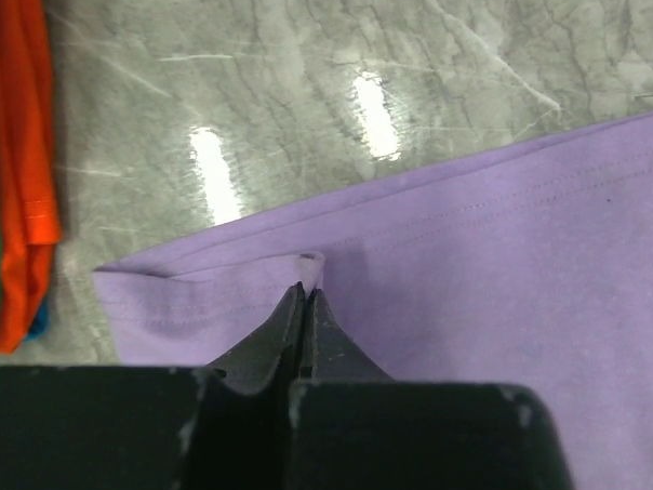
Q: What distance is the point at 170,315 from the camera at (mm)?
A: From the lens, the point at 170,315 is about 186mm away.
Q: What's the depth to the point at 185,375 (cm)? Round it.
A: The point at 185,375 lies at roughly 3cm from the camera.
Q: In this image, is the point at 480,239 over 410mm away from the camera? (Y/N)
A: N
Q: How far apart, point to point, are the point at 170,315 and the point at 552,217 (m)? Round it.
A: The distance separating the point at 170,315 and the point at 552,217 is roughly 0.16m.
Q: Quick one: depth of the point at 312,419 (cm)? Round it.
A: Relative to the camera, the point at 312,419 sits at a depth of 3cm.
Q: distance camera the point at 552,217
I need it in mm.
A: From the lens, the point at 552,217 is about 165mm away.
